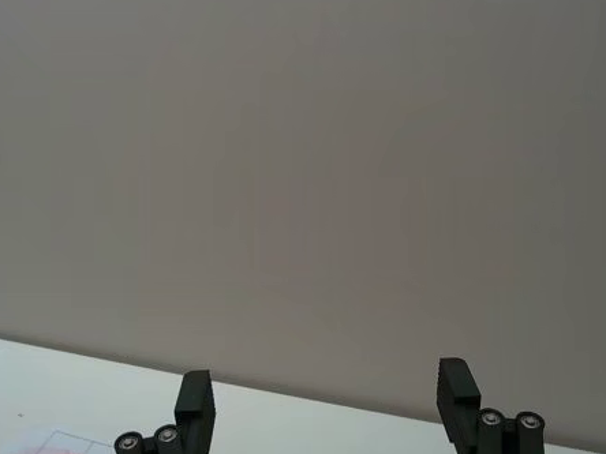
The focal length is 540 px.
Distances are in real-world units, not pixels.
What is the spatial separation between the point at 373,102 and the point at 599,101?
132 millimetres

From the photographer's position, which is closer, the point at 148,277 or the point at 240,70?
the point at 240,70

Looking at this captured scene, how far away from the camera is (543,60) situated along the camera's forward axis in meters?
0.306

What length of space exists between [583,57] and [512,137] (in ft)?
0.188

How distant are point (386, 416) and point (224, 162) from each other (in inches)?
9.44

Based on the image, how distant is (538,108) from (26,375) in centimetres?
44.2

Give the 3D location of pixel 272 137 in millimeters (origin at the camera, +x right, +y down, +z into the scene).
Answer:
(-20, -60, 364)

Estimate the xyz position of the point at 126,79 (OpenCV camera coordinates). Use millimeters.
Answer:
(-123, -102, 378)

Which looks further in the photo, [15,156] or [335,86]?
[15,156]

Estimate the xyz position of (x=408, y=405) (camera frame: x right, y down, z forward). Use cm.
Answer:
(9.0, 15.2, 44.9)

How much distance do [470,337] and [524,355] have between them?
0.043m

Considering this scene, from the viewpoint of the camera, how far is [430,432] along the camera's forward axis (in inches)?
16.36

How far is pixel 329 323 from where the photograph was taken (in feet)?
1.403

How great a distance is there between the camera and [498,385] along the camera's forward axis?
0.414 m

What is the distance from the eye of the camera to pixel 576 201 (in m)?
0.339

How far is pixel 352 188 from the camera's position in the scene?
367 millimetres

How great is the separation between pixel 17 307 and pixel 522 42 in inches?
18.42

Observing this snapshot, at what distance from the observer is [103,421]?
40.8 cm

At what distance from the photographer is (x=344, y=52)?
33.2 centimetres

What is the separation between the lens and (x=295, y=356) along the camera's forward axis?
452mm
